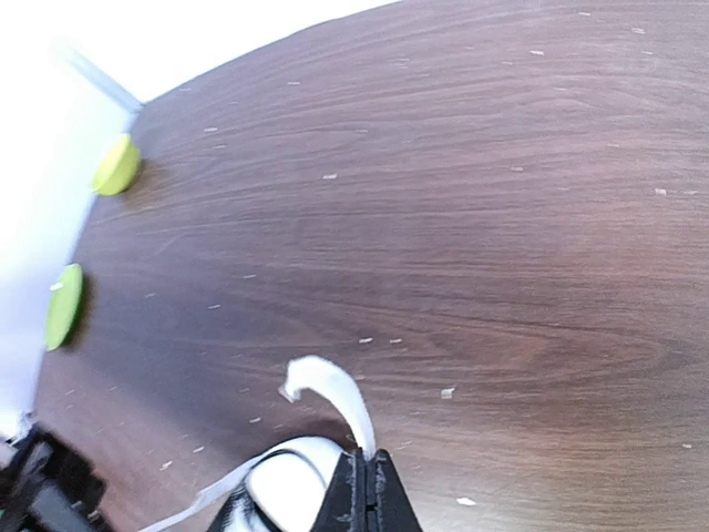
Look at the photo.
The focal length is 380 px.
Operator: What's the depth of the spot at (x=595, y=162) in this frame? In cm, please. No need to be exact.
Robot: It's roughly 22cm from the lens.
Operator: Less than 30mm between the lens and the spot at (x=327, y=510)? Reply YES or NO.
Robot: NO
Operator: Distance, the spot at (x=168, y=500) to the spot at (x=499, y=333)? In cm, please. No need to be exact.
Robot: Straight line: 32cm.
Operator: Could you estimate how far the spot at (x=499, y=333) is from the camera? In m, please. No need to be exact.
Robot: It's 0.21m away.
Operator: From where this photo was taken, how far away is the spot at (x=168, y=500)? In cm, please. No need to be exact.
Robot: Looks like 27cm.
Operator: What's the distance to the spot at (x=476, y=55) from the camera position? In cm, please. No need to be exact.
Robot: It's about 31cm away.
